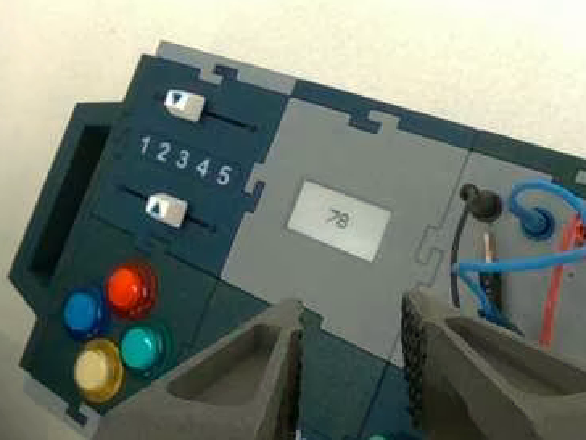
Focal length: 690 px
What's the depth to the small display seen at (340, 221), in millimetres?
321

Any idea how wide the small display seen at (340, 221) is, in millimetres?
25

